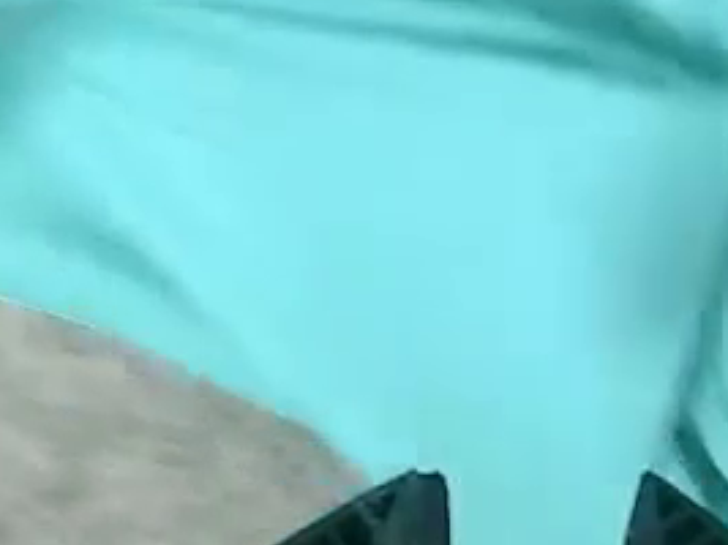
The camera's distance to the spot at pixel (88, 410) comes out to 20.3 cm.
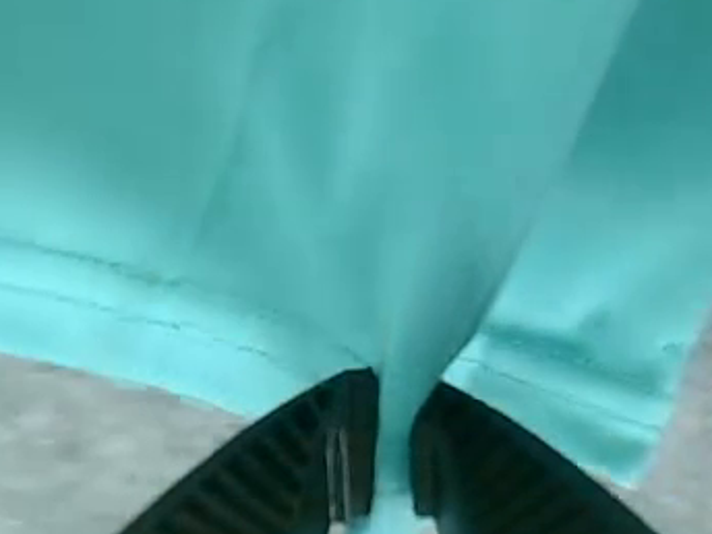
The camera's distance to the spot at pixel (185, 433) comes out to 16.1 cm.
